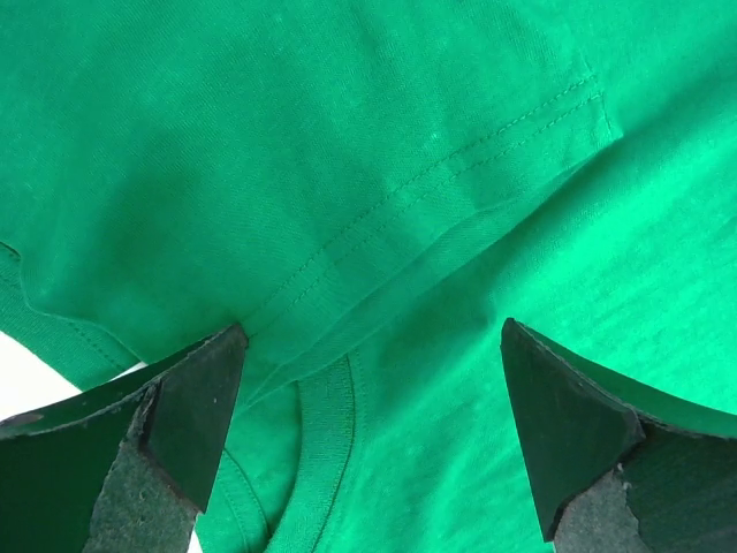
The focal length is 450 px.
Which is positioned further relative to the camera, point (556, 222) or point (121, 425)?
point (556, 222)

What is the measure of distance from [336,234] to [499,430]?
4.10 inches

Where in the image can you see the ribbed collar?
[328, 444]

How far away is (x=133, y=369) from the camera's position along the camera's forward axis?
5.71 inches

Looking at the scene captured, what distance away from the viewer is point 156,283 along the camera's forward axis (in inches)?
5.37

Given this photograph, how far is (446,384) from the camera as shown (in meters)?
0.17

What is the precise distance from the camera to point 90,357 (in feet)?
0.47

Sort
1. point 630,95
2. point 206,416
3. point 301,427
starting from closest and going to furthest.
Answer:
point 206,416
point 630,95
point 301,427

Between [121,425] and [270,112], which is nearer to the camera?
[121,425]

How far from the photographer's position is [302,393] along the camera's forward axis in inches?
6.35

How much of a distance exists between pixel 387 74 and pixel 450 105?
21mm

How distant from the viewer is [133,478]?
0.08 m

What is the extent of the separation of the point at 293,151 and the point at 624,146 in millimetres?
106

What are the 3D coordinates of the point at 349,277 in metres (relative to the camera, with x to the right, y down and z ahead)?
(-0.008, -0.001, 0.146)

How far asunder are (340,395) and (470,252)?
6.9cm

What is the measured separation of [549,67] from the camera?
0.13 m

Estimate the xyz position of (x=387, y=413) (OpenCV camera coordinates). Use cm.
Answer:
(0.5, 5.0, 16.8)

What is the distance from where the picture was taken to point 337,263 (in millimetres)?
143
